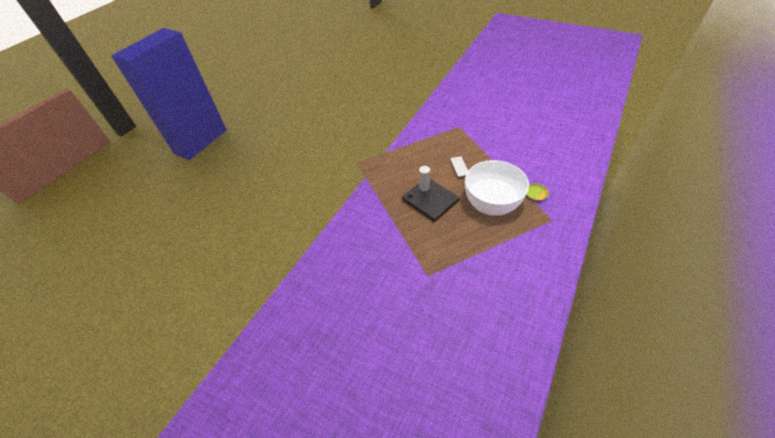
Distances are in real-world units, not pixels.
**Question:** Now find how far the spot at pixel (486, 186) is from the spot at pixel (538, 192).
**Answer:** 12.4 cm

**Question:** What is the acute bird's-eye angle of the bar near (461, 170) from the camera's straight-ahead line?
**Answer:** 6 degrees

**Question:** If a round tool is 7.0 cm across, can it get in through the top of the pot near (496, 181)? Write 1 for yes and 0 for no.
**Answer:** 1

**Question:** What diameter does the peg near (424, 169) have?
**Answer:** 2.4 cm

